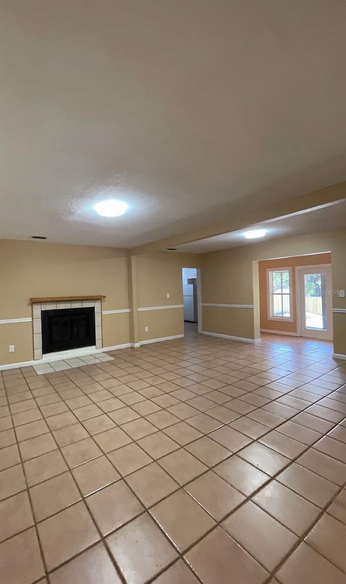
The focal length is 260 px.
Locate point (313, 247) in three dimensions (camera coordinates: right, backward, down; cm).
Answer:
(261, -493, -83)

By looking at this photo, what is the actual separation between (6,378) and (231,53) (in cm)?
478

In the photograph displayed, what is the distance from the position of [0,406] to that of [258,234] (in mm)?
4629

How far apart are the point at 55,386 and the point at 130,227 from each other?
252cm

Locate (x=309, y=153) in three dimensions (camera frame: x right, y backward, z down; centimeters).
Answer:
(97, -189, -98)

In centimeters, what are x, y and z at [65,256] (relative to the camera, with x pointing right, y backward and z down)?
(-214, -527, -70)

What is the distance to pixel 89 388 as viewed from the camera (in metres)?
3.62

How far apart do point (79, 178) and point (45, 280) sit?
3.41 meters

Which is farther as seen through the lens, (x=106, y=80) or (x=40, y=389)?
(x=40, y=389)

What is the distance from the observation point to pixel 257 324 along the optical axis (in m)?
6.19

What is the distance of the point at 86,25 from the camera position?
931mm

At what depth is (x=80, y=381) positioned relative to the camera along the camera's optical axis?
154 inches

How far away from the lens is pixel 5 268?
15.2ft

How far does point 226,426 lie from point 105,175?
2.49m

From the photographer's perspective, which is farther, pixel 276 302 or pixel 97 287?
pixel 276 302

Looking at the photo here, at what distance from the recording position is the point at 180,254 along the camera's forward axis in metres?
7.01

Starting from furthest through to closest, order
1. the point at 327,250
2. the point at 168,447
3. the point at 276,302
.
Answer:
the point at 276,302 → the point at 327,250 → the point at 168,447

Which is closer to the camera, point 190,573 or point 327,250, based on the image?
point 190,573

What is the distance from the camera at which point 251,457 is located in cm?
208

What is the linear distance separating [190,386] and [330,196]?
2742 mm

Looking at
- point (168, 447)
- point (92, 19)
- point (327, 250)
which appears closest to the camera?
point (92, 19)

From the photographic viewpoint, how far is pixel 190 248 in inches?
249

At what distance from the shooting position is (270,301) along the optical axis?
752 centimetres
